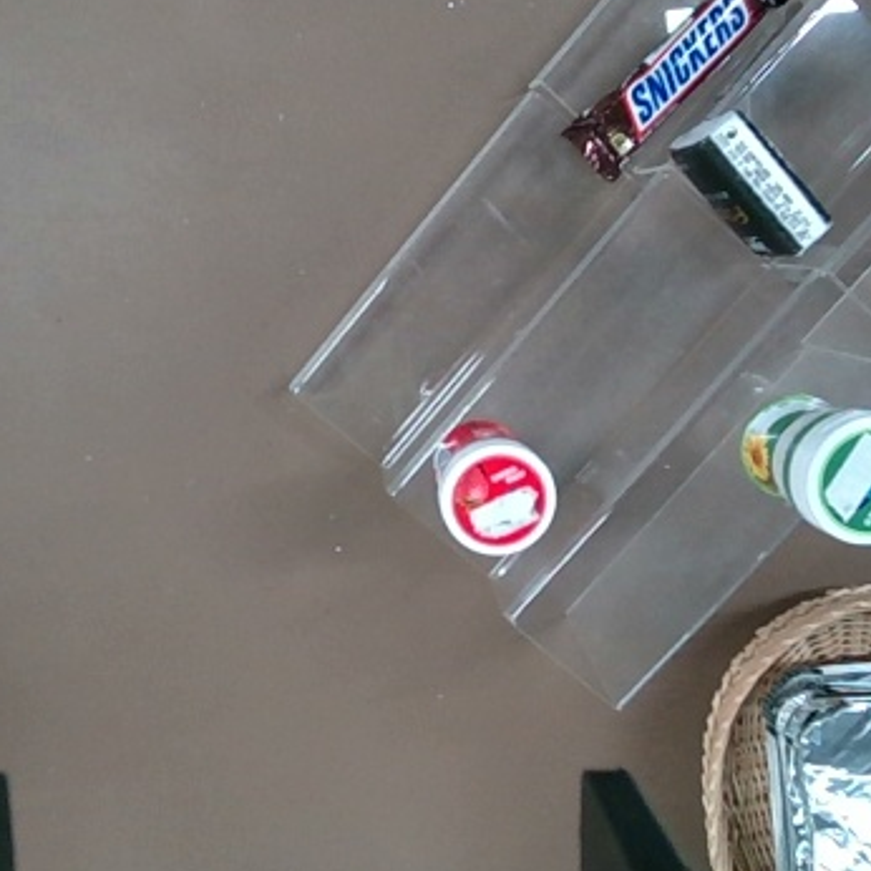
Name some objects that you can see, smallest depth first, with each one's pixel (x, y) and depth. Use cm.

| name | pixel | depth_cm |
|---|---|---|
| white red container | [497, 497] | 41.3 |
| small black box | [743, 179] | 43.4 |

